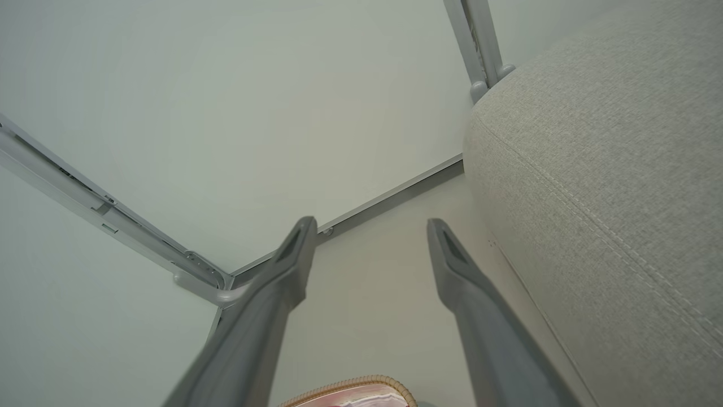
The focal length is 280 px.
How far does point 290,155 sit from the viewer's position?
763 mm

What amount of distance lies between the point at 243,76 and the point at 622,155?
691mm

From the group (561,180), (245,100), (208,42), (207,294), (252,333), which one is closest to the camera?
(252,333)

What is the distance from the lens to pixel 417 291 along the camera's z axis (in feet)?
2.20

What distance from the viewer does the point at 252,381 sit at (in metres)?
0.06

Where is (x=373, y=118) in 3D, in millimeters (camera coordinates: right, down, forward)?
(28, -267, 714)

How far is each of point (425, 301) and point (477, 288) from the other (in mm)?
600

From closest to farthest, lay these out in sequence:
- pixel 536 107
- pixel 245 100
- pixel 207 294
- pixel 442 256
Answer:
1. pixel 442 256
2. pixel 536 107
3. pixel 245 100
4. pixel 207 294

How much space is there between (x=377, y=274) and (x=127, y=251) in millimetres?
688

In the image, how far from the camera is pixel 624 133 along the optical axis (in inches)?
8.60

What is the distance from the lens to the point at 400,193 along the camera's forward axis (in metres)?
0.97

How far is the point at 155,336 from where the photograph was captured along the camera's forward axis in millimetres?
710

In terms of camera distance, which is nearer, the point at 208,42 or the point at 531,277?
the point at 531,277

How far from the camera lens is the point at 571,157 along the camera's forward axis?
0.25 m

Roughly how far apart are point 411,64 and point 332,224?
0.52 meters

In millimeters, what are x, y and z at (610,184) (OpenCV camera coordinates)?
(194, -30, 211)

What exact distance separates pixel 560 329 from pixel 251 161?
2.486 ft

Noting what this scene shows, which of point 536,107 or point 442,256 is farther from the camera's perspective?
point 536,107

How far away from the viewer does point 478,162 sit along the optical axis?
397 mm

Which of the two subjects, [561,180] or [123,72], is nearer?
[561,180]

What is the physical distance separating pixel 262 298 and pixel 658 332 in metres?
0.24

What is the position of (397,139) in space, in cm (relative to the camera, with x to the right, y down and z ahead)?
(9.5, -22.7, 75.4)

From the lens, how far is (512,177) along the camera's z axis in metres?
0.31
